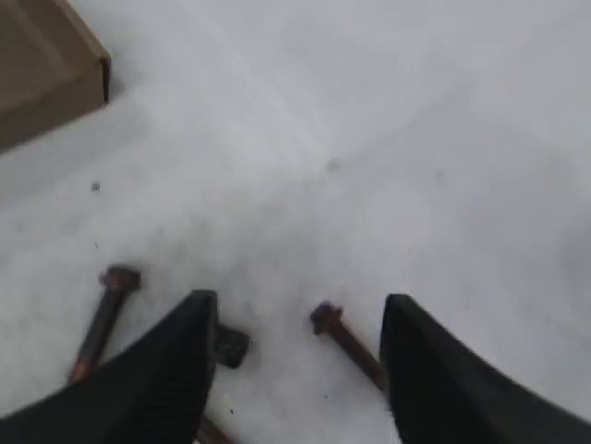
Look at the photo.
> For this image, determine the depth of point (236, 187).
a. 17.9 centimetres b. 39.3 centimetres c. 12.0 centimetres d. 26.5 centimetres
d. 26.5 centimetres
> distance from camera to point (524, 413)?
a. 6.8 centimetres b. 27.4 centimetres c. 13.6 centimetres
a. 6.8 centimetres
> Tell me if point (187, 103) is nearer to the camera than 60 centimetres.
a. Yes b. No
a. Yes
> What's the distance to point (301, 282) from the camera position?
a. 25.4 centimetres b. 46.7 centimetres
a. 25.4 centimetres
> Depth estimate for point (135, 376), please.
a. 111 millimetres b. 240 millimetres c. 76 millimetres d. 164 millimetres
c. 76 millimetres
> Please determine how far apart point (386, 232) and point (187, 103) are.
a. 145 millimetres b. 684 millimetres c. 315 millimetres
a. 145 millimetres
